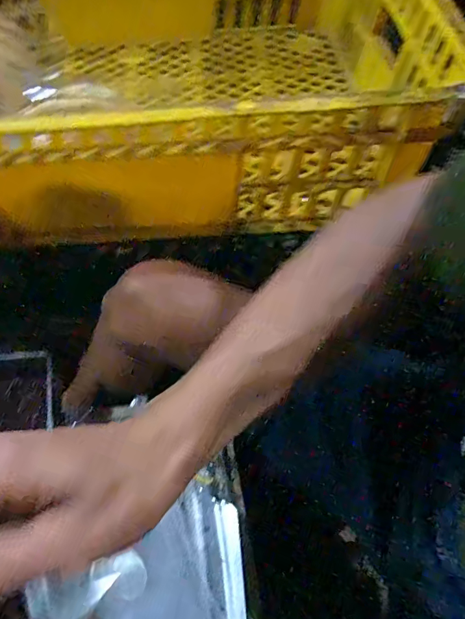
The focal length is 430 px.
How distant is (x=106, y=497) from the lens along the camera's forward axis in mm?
165

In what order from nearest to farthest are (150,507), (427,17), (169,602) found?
(150,507) < (169,602) < (427,17)

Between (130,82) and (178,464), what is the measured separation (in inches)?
23.63

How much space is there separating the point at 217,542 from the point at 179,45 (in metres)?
0.669

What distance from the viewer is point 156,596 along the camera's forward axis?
36.9 centimetres

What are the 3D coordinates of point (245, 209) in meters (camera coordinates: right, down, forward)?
(0.008, -0.101, 0.474)

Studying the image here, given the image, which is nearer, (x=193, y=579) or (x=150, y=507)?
(x=150, y=507)

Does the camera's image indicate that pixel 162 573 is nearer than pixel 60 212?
Yes

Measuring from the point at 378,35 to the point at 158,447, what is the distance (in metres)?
0.547

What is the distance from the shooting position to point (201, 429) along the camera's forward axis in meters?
0.204

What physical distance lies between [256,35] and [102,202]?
1.342 ft

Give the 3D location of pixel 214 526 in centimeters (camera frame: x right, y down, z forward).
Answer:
(-2.1, 22.1, 41.3)

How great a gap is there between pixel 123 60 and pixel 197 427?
616mm

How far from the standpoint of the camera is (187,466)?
191 millimetres

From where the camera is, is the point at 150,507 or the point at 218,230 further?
the point at 218,230

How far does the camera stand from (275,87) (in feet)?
1.995

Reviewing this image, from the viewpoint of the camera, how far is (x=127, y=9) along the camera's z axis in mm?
692

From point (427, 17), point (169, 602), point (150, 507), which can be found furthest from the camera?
point (427, 17)

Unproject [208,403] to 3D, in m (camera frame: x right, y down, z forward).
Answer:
(-0.014, 0.049, 0.213)

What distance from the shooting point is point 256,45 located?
66.1 centimetres

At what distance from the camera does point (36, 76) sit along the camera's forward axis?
0.582 meters

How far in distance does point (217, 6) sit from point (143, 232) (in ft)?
1.365

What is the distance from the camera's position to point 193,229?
0.453 m
